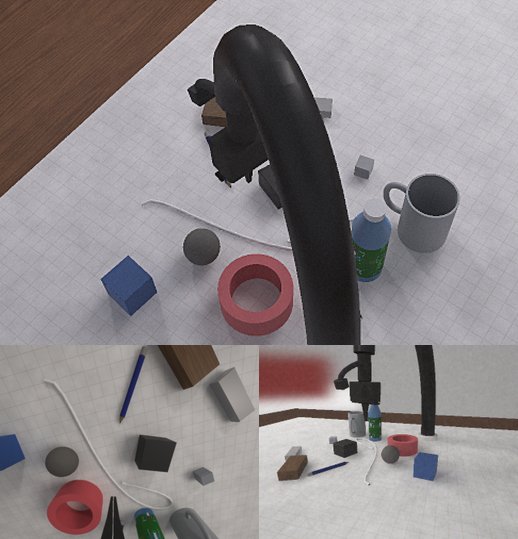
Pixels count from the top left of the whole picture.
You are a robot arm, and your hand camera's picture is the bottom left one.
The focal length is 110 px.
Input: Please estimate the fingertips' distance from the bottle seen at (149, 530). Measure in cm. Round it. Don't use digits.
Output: eighteen centimetres
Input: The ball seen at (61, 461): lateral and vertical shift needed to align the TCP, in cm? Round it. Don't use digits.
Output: nine centimetres left; two centimetres up
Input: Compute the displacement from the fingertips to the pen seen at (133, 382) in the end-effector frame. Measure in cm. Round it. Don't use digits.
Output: three centimetres right; fourteen centimetres up; eleven centimetres forward
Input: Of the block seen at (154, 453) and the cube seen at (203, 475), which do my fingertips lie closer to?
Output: the block
